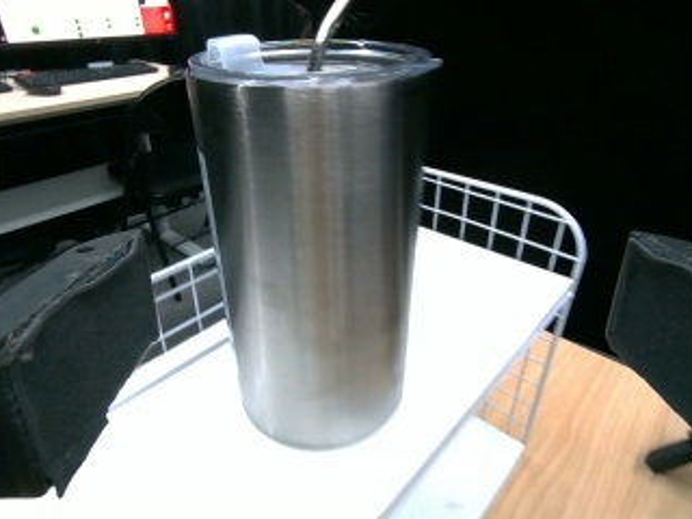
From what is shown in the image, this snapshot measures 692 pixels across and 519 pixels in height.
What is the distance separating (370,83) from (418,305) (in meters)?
0.191

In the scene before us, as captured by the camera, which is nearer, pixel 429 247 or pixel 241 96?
pixel 241 96

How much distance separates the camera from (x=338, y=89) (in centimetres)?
13.3

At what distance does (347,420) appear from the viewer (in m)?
0.204

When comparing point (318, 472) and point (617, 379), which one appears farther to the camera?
point (617, 379)

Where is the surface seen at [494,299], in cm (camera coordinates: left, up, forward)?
(-9.8, -2.6, 30.8)

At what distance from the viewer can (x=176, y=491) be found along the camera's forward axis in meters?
0.196

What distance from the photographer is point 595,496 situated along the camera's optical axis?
408 mm

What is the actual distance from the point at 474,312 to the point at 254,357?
0.520 ft

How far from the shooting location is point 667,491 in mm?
410

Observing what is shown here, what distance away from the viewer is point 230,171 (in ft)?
0.502

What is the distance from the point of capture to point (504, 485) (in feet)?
1.338

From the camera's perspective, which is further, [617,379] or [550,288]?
[617,379]

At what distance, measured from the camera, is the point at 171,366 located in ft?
0.834

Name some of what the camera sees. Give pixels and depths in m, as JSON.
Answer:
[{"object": "cup", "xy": [316, 247], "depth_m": 0.159}]

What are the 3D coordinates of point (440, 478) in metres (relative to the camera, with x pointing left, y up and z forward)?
(-0.081, -0.190, 0.404)

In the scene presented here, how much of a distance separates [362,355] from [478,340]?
11.2 cm

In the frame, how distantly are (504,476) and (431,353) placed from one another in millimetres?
214
